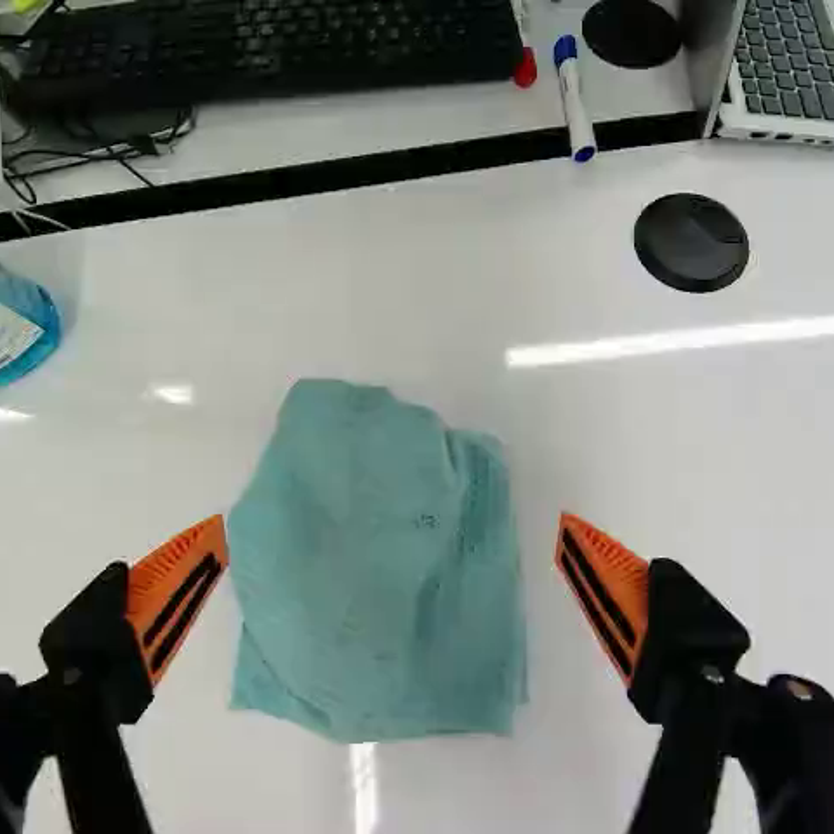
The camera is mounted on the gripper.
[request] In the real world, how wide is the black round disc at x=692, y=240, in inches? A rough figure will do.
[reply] 4 in
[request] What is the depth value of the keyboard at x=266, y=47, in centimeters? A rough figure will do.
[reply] 35 cm
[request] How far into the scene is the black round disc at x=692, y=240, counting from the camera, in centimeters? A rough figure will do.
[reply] 33 cm
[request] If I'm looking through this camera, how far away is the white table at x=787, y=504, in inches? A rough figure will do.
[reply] 11 in
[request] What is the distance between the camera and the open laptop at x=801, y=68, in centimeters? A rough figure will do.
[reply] 34 cm
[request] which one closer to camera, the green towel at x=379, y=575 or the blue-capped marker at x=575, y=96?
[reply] the green towel
